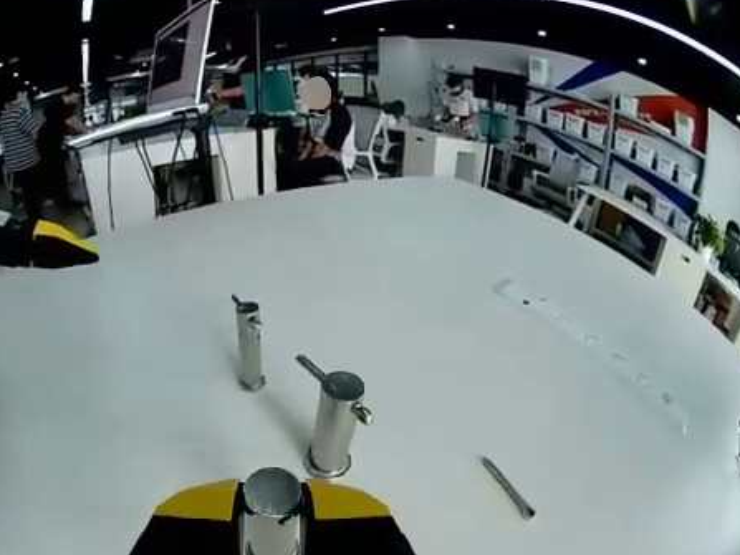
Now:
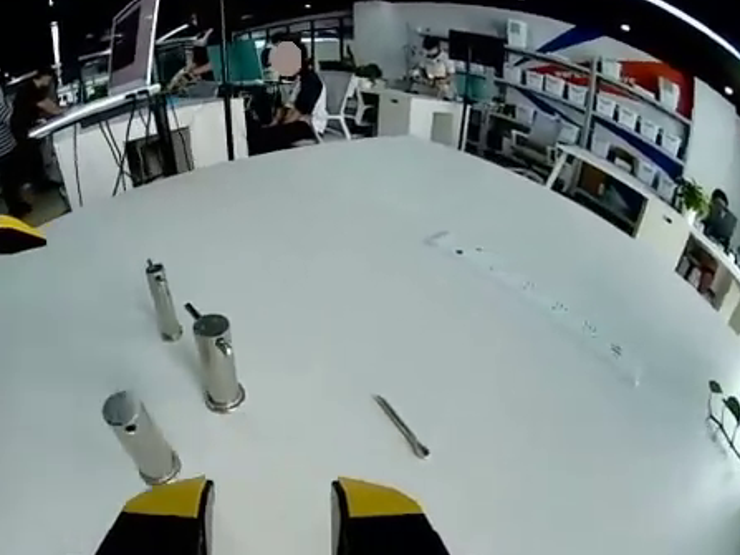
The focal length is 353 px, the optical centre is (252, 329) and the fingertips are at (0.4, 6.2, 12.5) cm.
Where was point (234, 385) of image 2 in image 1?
[344, 452]
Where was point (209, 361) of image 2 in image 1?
[331, 426]
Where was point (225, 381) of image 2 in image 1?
[338, 449]
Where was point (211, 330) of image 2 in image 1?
[344, 392]
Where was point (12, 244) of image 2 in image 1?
[54, 257]
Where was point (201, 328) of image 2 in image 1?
[331, 389]
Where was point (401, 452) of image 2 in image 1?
[507, 513]
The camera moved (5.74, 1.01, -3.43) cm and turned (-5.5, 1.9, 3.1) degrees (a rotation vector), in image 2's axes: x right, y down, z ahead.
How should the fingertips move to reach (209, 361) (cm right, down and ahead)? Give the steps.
Same point in image 1: (331, 426)
Lens distortion: small
With the camera's turn undone = (331, 426) rotated by (5.5, -1.9, -3.1) degrees = (321, 386)
Parallax in x = 321 - 209 = 112 px
Pixels from centre = 321 - 252 = 69 px
Depth = (focal length * move right - pixels from centre * move ahead) / parallax = (353 * 5.74 - 69 * (-3.43)) / 112 = (2026.22 - (-236.67)) / 112 = 2262.89 / 112 = 20.2 cm
Right of the camera = (x - centre x) * depth / focal length = (209 - 252) * 20.2 / 353 = -2.5 cm
Down from the camera = (y - centre y) * depth / focal length = (361 - 329) * 20.2 / 353 = 1.8 cm
From the fingertips = (right, down, depth) - fingertips = (-2.5, 1.8, 20.2) - (0.4, 6.2, 12.5) = (-2.9, -4.4, 7.7) cm
Would the fingertips close on that exact spot? no
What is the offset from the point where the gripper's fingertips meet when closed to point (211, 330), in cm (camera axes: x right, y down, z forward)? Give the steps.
Same point in image 1: (344, 392)
Lens distortion: small
With the camera's turn undone = (344, 392) rotated by (5.5, -1.9, -3.1) degrees = (333, 353)
Parallax in x = 333 - 211 = 122 px
Pixels from centre = 333 - 252 = 81 px
Depth = (focal length * move right - pixels from centre * move ahead) / parallax = (353 * 5.74 - 81 * (-3.43)) / 122 = (2026.22 - (-277.83)) / 122 = 2304.05 / 122 = 18.9 cm
Right of the camera = (x - centre x) * depth / focal length = (211 - 252) * 18.9 / 353 = -2.2 cm
Down from the camera = (y - centre y) * depth / focal length = (330 - 329) * 18.9 / 353 = 0.1 cm
From the fingertips = (right, down, depth) - fingertips = (-2.2, 0.1, 18.9) - (0.4, 6.2, 12.5) = (-2.6, -6.1, 6.4) cm
Would the fingertips close on that exact spot? no
